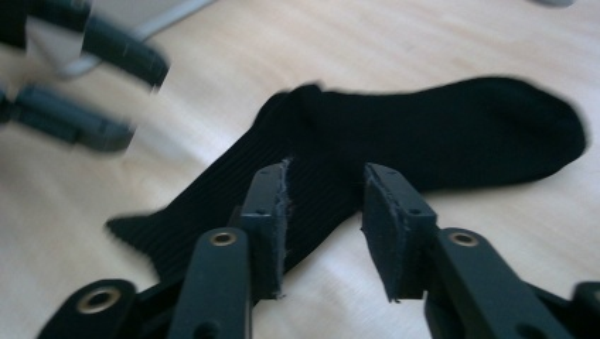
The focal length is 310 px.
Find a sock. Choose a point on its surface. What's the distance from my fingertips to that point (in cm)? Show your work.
Where the fingertips would meet: at (323, 187), depth ≈ 11.2 cm
Sock: at (480, 132), depth ≈ 19.5 cm
Ahead = object depth − fingertip depth = 19.5 − 11.2 = 8.3 cm
Right of the fingertips ≈ 10.6 cm
Down from the fingertips ≈ -3.0 cm
Total distance = √(ahead² + right² + down²) = √(8.3² + 10.6² + (-3.0)²) = 13.8 cm
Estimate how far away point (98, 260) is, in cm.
15.7
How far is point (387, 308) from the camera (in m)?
0.15
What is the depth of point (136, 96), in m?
0.22
